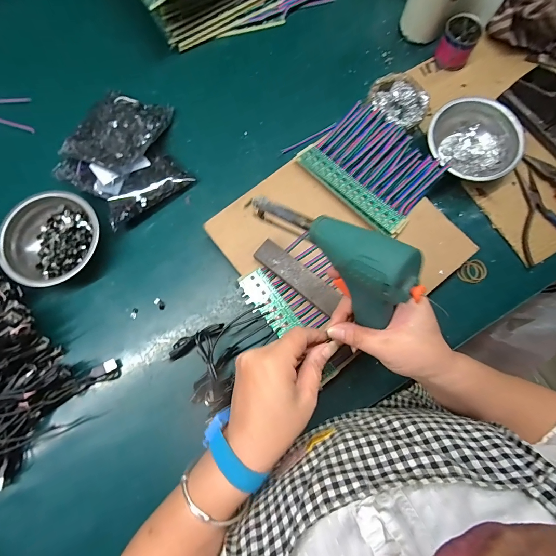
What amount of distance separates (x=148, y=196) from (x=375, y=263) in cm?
35.0

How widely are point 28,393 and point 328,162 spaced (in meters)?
0.464

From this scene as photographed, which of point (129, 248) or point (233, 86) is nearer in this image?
point (129, 248)

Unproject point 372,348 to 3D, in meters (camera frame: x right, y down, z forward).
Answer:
(0.084, 0.064, 0.273)

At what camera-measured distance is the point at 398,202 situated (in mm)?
404

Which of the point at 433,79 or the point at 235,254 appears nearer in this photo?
the point at 235,254

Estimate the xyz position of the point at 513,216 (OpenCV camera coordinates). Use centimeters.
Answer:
(33.9, -8.9, 43.9)

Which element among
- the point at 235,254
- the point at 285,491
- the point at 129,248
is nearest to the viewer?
the point at 285,491

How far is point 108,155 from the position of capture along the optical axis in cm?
42.6

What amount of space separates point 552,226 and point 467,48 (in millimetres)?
297

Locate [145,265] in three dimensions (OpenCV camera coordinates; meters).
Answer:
(-0.189, -0.018, 0.435)

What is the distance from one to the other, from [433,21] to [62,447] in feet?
2.611

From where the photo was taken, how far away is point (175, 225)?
1.471 ft

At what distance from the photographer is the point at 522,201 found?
44.5cm

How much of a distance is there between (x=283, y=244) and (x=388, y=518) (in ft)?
0.933

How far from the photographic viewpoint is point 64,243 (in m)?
0.429

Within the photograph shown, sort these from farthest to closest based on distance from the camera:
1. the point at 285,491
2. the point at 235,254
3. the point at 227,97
the point at 227,97 → the point at 235,254 → the point at 285,491

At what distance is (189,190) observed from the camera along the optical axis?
457mm

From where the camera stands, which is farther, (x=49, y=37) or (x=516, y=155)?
(x=49, y=37)

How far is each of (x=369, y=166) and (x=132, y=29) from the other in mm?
447

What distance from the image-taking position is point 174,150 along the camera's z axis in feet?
1.533

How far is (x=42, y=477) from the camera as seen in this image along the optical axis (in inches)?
15.09

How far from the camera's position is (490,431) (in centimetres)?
26.4
